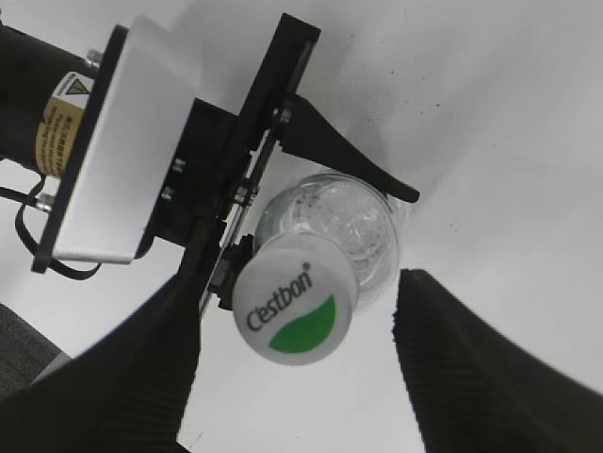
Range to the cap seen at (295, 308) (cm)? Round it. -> 11 cm.
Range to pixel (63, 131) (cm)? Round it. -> 18 cm.
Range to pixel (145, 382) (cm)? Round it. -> 8 cm.
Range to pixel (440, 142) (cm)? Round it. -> 26 cm.
